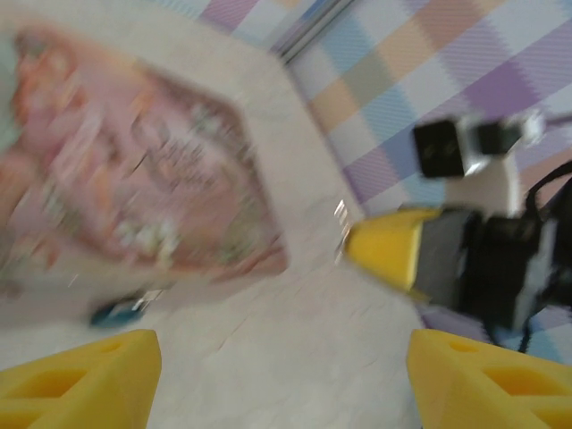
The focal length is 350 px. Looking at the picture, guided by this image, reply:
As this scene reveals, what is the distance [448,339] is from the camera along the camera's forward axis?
8.2cm

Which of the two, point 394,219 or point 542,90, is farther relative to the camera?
point 542,90

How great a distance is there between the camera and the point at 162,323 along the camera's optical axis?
0.914 feet

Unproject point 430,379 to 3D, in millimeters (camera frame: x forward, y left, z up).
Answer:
(82, -35, -38)

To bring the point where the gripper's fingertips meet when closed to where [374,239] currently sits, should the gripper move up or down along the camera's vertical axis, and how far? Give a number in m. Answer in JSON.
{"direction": "up", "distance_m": 0.022}

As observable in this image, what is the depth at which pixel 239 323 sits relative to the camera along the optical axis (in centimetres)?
33.5

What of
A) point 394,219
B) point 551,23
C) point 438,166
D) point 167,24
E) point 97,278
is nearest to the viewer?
point 97,278

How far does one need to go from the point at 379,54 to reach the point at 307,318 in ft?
1.838

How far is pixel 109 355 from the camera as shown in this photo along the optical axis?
2.93 inches

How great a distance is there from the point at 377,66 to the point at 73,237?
27.24 inches

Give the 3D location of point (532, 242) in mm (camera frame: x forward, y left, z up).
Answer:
(192, -139, -15)

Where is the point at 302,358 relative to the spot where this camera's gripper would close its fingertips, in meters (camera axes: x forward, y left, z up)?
(0.282, -0.022, -0.118)

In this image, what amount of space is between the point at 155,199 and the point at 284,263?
0.116 meters

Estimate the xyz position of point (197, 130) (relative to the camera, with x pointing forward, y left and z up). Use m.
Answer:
(0.285, 0.067, 0.070)

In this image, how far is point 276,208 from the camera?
472 mm

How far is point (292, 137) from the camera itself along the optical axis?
0.615 meters

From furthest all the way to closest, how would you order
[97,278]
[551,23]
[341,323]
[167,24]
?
1. [551,23]
2. [167,24]
3. [341,323]
4. [97,278]

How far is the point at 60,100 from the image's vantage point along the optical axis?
0.202 metres

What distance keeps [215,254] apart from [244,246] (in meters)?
0.029

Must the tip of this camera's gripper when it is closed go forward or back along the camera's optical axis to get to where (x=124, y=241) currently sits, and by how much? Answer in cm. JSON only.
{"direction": "forward", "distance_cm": 10.0}

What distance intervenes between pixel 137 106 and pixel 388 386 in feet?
1.483

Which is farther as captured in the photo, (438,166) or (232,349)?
(232,349)

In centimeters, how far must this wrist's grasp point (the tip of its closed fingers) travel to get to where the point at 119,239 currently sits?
13.4

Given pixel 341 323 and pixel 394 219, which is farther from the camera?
pixel 341 323

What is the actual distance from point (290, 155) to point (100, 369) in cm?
52.8

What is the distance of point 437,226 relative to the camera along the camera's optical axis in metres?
0.193

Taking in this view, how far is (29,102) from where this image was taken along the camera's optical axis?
188 millimetres
